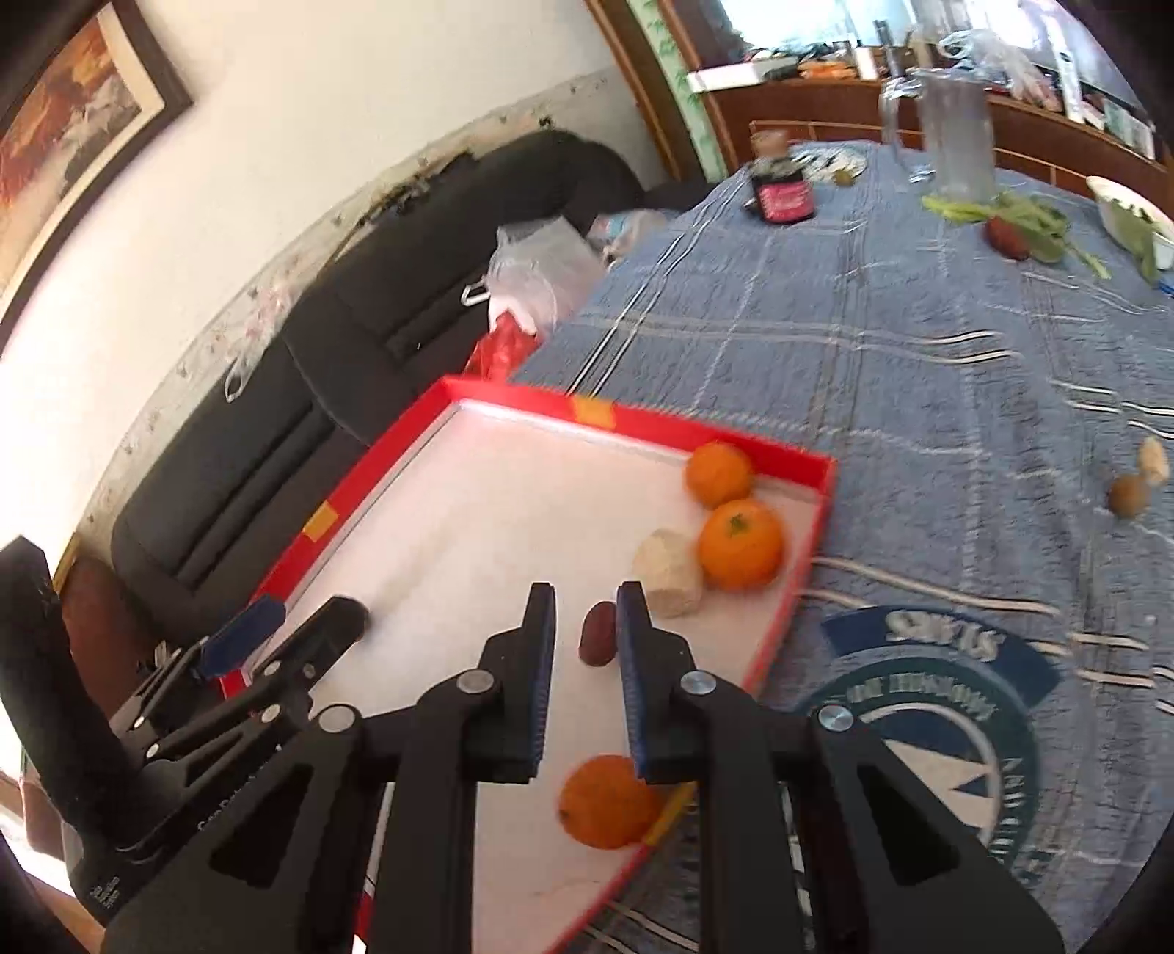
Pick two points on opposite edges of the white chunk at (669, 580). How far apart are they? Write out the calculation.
Actual size: about 3.3 cm
Opposite edges: (655, 531), (680, 615)
Size in the image = sqrt((680 - 655)^2 + (615 - 531)^2) = 88 px
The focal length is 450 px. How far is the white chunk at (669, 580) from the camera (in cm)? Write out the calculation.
Distance from the camera = focal length * actual size / size in the image = 450 * 3.3 / 88 = 16.9 cm
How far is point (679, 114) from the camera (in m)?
1.068
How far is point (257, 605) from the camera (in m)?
0.176
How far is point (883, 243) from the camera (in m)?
0.264
